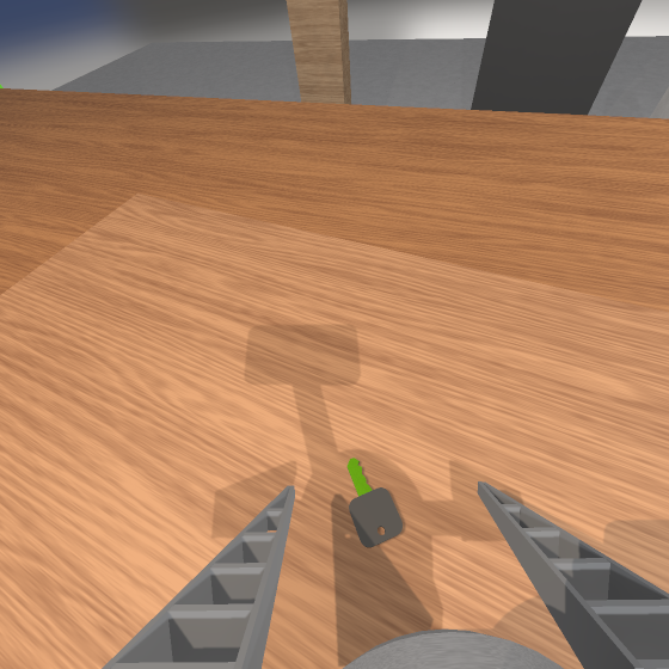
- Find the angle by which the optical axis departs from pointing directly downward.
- about 36°
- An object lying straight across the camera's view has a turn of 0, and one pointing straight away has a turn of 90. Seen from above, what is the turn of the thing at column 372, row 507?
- about 69°
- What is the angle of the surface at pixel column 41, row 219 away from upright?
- about 90°
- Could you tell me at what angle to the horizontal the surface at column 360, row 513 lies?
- about 0°
